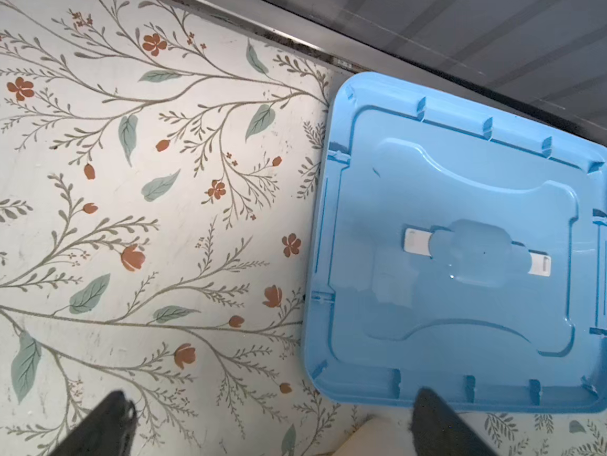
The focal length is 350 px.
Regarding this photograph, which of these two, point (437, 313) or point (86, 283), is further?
point (437, 313)

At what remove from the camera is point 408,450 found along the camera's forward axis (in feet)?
1.007

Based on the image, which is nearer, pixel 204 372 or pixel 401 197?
pixel 204 372

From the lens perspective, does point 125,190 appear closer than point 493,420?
Yes

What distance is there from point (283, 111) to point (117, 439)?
0.241 meters

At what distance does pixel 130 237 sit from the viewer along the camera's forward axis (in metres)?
0.237

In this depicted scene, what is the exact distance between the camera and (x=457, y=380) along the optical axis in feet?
1.082

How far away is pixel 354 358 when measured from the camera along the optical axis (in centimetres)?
29.3

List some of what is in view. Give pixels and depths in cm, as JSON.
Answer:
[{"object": "blue lid", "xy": [469, 243], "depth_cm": 33.9}]

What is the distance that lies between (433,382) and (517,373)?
0.092 metres

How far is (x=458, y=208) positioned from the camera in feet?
1.104

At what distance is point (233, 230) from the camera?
26.4cm

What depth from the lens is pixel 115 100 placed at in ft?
0.771

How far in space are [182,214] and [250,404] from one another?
0.461 feet

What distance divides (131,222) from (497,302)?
324 millimetres

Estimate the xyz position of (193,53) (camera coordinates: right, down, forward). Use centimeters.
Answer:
(-8.4, -12.4, 25.6)

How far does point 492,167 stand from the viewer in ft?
1.153

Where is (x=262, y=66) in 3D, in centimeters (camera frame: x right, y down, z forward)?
(-3.4, -12.1, 27.6)
